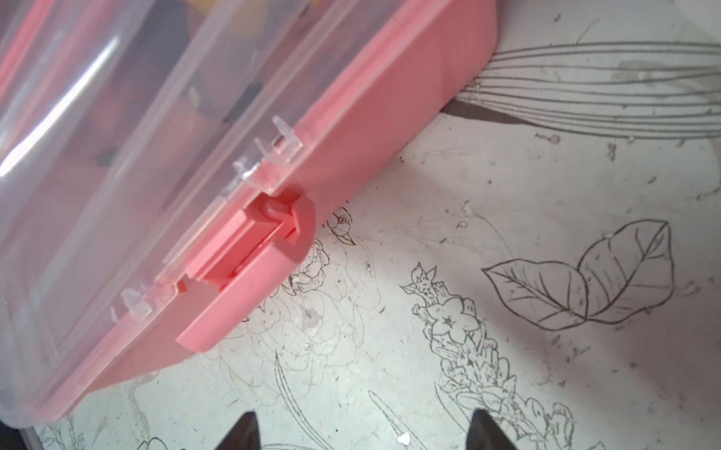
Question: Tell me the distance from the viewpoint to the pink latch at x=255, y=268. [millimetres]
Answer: 104 millimetres

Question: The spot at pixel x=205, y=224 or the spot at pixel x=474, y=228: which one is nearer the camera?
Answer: the spot at pixel x=205, y=224

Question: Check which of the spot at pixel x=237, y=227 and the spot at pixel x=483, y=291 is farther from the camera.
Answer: the spot at pixel x=483, y=291

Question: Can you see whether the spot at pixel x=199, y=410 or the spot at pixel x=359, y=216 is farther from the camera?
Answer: the spot at pixel x=199, y=410

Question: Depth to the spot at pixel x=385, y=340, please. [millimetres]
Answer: 172 millimetres

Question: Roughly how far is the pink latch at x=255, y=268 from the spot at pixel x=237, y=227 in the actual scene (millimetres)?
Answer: 14 millimetres

